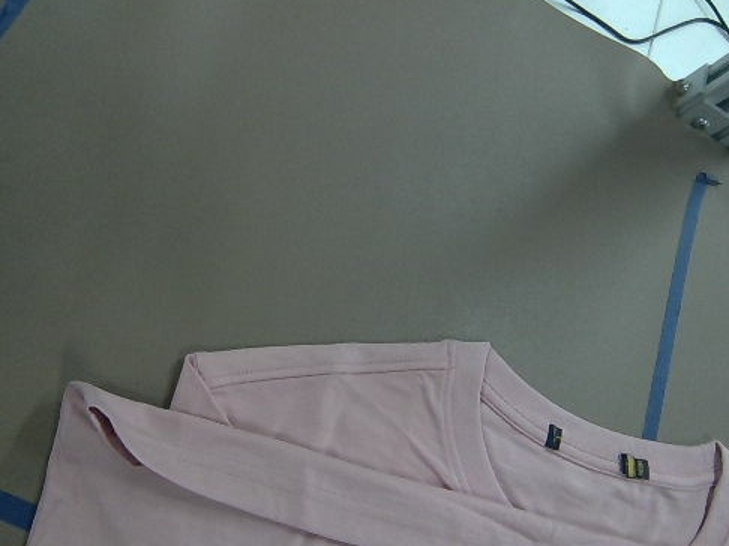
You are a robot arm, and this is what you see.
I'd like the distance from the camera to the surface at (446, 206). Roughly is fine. 39 centimeters
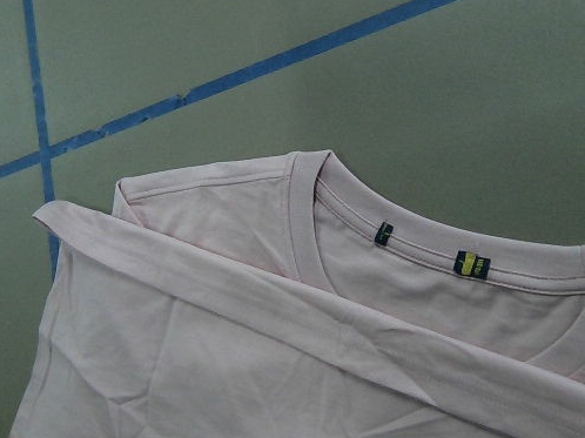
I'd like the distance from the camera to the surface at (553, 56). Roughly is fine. 27 centimeters
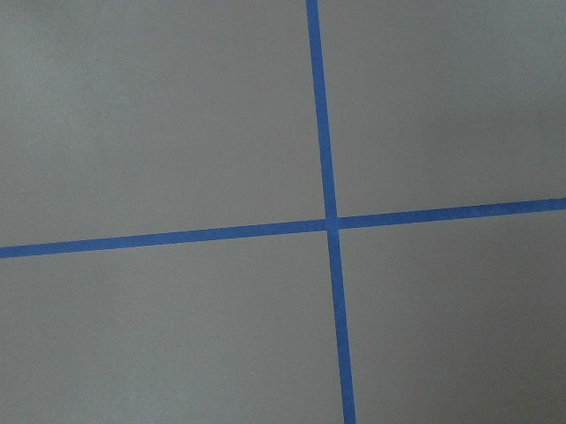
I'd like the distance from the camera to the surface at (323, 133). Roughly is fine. 36 centimeters
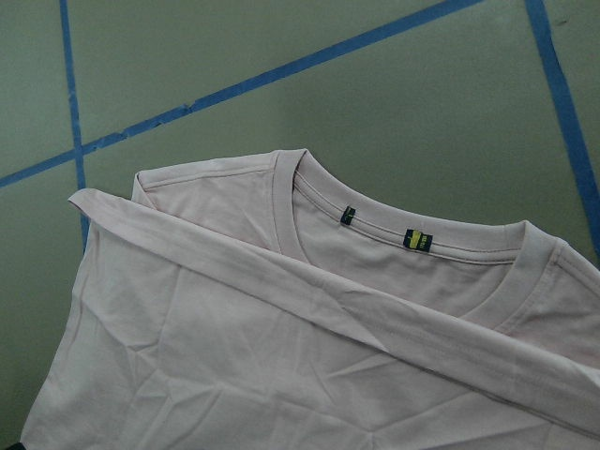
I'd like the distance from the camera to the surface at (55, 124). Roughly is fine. 43 centimeters
